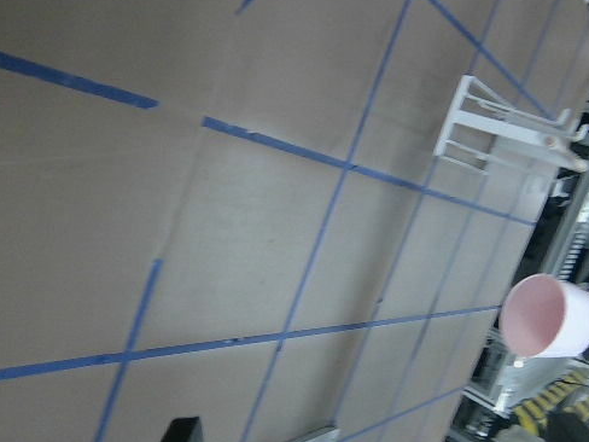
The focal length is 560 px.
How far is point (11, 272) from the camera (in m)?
0.429
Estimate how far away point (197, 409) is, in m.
0.664
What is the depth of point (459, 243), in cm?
113.0
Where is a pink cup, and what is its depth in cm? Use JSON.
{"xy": [550, 319], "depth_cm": 52.6}
